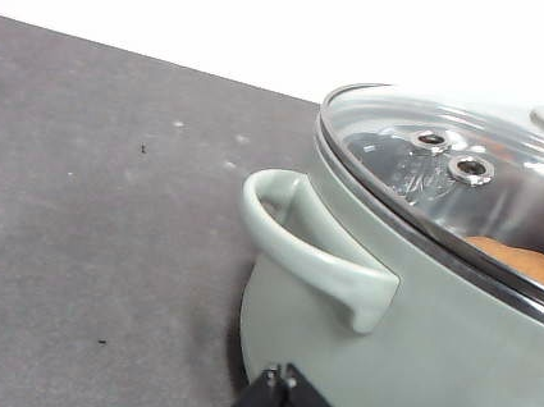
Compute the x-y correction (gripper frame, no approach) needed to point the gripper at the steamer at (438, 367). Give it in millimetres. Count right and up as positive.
(52, -28)
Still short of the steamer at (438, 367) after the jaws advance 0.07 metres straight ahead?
no
